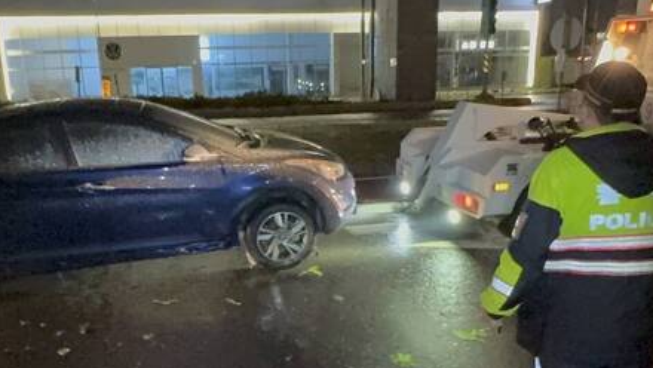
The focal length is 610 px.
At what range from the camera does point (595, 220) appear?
2341 millimetres

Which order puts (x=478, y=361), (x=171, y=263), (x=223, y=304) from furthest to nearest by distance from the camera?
(x=171, y=263), (x=223, y=304), (x=478, y=361)

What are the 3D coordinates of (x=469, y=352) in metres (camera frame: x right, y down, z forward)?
(1.01, 1.20, 4.39)

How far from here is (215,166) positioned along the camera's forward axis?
18.0 feet

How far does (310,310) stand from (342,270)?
3.12ft

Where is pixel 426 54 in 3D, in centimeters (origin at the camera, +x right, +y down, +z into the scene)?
(372, -487, 2372)

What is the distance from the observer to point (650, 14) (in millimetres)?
8183

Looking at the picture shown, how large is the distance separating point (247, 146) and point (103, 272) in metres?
1.93

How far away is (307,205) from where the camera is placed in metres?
5.84

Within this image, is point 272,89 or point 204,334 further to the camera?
point 272,89

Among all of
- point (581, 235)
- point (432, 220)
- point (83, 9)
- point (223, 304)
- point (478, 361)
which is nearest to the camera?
point (581, 235)

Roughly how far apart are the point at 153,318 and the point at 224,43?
29.7m

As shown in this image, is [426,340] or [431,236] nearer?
[426,340]

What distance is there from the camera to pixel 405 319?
487 cm

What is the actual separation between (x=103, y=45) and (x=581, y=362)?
1188 inches

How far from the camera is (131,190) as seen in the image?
5220 millimetres

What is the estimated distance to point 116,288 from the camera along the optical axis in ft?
18.1

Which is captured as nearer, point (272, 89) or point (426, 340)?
point (426, 340)

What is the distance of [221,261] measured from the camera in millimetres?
6163

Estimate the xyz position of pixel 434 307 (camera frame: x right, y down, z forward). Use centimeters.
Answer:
(88, 103, 510)

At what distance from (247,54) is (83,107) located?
29.4 metres

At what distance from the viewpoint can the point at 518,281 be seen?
245cm

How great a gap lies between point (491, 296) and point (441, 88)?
35.4 metres
